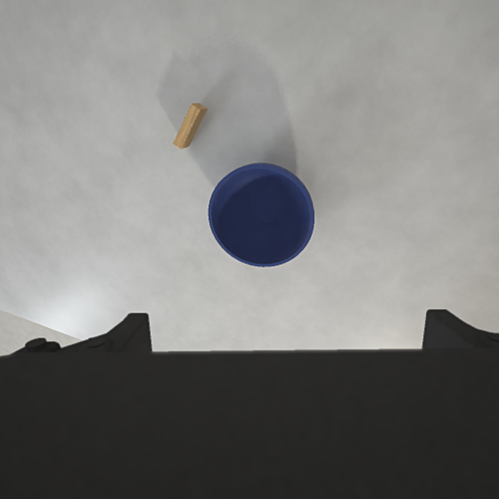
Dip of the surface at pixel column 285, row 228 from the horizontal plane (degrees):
42
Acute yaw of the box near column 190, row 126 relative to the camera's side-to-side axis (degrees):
58
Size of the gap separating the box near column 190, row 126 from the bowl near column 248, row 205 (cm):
8
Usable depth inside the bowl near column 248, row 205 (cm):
7
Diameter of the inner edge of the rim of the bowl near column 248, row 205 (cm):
13
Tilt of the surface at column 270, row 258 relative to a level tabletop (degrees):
84
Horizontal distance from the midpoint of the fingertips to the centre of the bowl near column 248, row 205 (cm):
10
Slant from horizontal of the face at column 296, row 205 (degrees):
42
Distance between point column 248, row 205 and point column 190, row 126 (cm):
14
